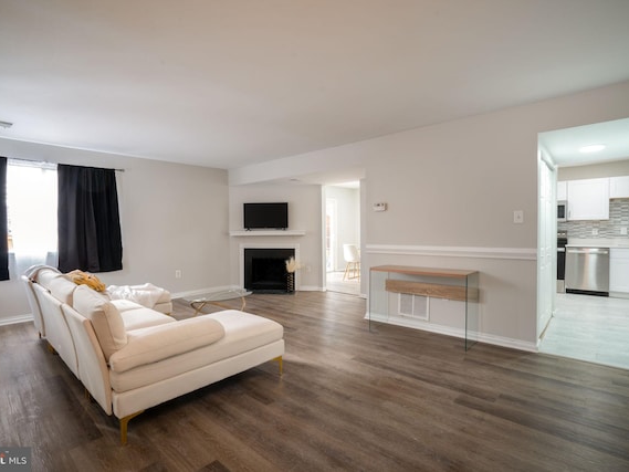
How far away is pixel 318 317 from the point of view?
14.5 feet

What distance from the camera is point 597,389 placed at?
8.14 ft

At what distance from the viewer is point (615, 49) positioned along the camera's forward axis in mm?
2237

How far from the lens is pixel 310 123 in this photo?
3743mm

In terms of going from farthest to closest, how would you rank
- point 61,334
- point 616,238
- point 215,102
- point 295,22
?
1. point 616,238
2. point 215,102
3. point 61,334
4. point 295,22

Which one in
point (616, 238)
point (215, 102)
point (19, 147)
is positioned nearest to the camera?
point (215, 102)

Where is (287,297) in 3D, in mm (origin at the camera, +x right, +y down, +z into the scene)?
(-485, 1115, 5754)

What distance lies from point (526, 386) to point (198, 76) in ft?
11.7

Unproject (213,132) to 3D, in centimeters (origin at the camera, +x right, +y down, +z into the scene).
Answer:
(-128, -132, 402)

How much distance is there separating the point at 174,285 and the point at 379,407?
15.3 ft

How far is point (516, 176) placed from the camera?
3292 mm

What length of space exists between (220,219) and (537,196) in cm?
530

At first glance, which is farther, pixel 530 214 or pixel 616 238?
pixel 616 238

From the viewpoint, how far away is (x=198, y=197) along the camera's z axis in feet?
20.1

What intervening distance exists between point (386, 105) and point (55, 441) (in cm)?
364

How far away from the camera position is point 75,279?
10.2 ft

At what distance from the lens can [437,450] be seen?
179cm

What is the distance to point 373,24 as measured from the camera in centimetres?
194

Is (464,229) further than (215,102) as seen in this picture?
Yes

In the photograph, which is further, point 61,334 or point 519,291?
point 519,291

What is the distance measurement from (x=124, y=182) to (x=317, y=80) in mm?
4074

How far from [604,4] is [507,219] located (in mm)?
1958

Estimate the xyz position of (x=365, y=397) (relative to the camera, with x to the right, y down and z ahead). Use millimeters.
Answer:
(370, 1181, 2346)
